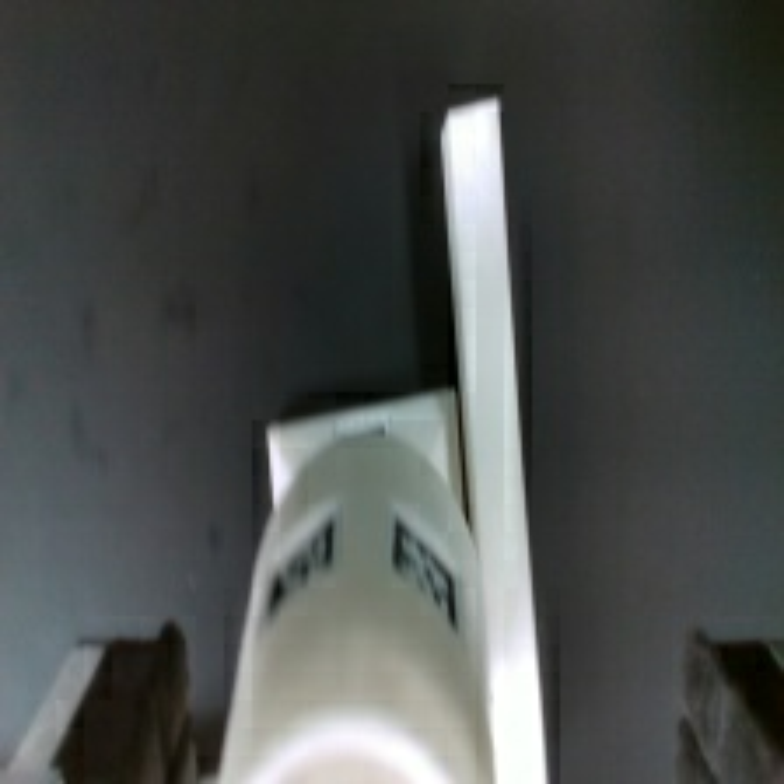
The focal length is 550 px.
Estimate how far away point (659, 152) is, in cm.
24.9
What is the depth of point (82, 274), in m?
0.250
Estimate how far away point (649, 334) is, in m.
0.253
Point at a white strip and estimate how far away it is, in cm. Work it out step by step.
Position in the image: (470, 134)
Edges: (467, 445), (519, 442)
Size in the image = sqrt((519 - 467)^2 + (445 - 442)^2) = 52 px
Real size ≈ 2.1 cm
Depth = focal length * real size / size in the image = 550 * 2.1 / 52 = 22.2 cm
